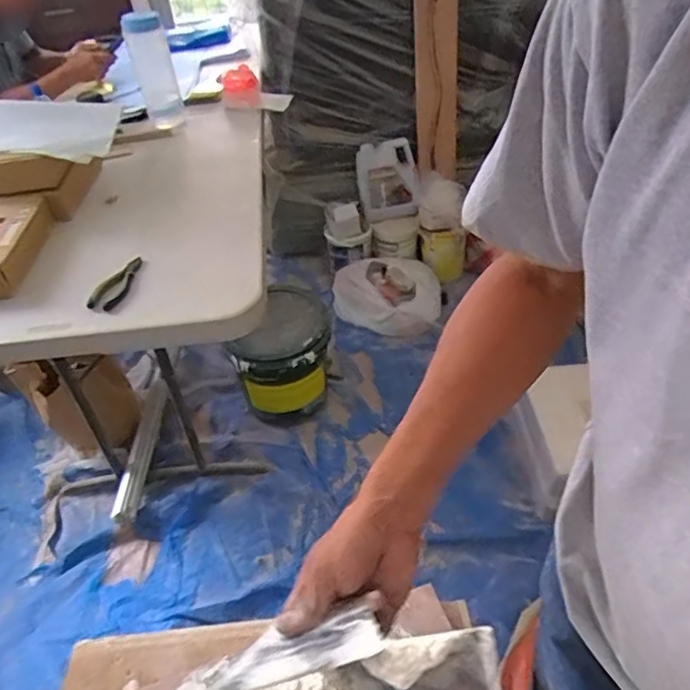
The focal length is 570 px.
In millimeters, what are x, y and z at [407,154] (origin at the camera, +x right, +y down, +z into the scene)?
(213, -661, 1974)

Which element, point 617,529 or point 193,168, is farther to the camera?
point 193,168

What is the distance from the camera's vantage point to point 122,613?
4.408 feet

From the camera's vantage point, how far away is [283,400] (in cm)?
164.4

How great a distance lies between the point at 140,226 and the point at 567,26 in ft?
3.59

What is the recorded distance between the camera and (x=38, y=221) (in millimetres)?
1171

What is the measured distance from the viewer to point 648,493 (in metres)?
0.35

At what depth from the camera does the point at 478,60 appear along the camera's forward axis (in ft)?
6.36

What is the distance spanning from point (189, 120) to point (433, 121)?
843 millimetres

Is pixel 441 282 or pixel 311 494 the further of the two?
pixel 441 282

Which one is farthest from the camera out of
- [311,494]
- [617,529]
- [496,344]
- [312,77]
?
[312,77]

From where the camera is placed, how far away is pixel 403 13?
1.78m

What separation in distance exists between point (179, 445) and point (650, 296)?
1.52 m

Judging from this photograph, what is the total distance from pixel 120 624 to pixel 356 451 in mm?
734

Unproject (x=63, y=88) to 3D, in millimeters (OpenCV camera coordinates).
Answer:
(-861, -784, 1686)

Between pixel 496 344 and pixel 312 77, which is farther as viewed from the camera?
pixel 312 77

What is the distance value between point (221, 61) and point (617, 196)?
6.188ft

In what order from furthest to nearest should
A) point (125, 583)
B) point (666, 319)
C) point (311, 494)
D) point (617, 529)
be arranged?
point (311, 494)
point (125, 583)
point (617, 529)
point (666, 319)

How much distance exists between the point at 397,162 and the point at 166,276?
1120 millimetres

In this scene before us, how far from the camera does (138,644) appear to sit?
0.72 meters

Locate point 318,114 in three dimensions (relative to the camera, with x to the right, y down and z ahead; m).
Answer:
(-0.089, -0.763, 1.866)

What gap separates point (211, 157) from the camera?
1497 mm

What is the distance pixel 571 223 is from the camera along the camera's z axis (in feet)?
1.20
